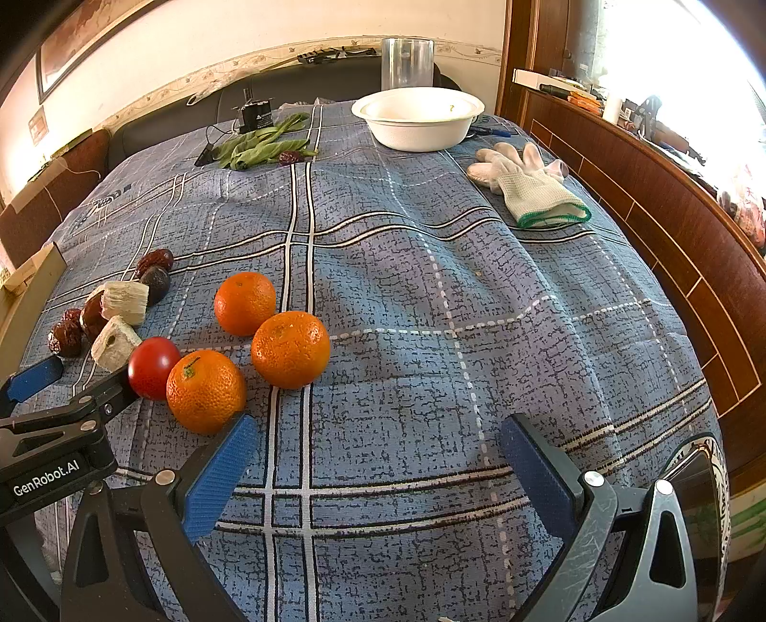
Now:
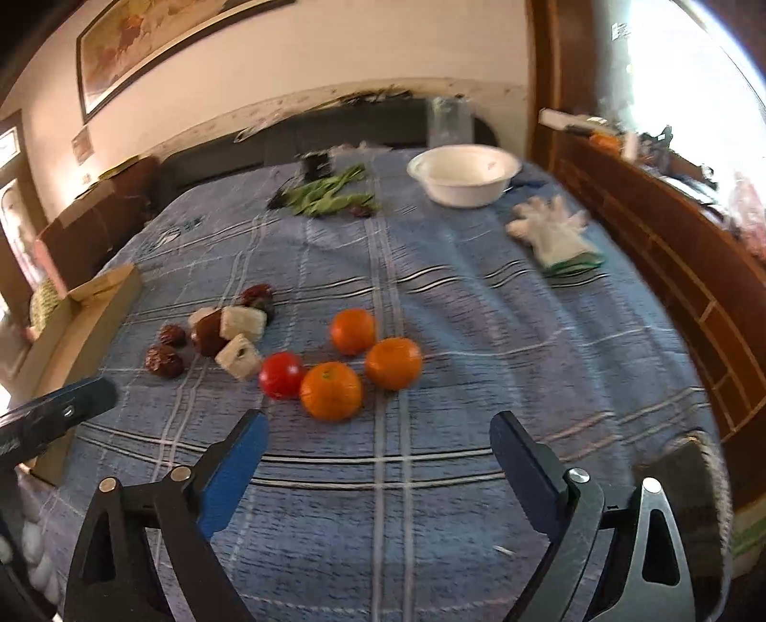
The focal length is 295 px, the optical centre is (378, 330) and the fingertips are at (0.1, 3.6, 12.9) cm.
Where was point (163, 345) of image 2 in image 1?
[59, 333]
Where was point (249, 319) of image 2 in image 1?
[129, 296]
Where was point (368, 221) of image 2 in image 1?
[295, 166]
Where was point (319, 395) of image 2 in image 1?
[181, 400]
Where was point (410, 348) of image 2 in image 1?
[309, 326]
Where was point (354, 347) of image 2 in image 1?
[241, 325]
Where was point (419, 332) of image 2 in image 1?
[336, 300]
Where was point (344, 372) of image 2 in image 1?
[214, 366]
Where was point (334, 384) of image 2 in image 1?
[198, 384]
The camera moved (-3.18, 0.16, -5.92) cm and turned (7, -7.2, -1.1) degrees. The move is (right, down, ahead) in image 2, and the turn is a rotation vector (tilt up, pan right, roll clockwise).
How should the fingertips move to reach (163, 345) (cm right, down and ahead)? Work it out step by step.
In image 1: (59, 333)
Lens distortion: too large to triangulate
Depth by eye ~ 21.9 cm
Right of the camera ~ -19.8 cm
Down from the camera ~ 1.4 cm
Offset = (right, down, depth) - fingertips = (-19.8, 1.4, 21.9) - (0.1, 3.6, 12.9) = (-19.9, -2.2, 9.0) cm
If I closed now, would that point be between the fingertips? no
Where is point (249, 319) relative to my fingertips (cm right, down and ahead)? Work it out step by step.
In image 1: (129, 296)
Lens distortion: too large to triangulate
Depth by eye ~ 20.1 cm
Right of the camera ~ -9.5 cm
Down from the camera ~ -0.8 cm
Offset = (right, down, depth) - fingertips = (-9.5, -0.8, 20.1) - (0.1, 3.6, 12.9) = (-9.6, -4.4, 7.2) cm
If I closed now, would that point be between the fingertips? no
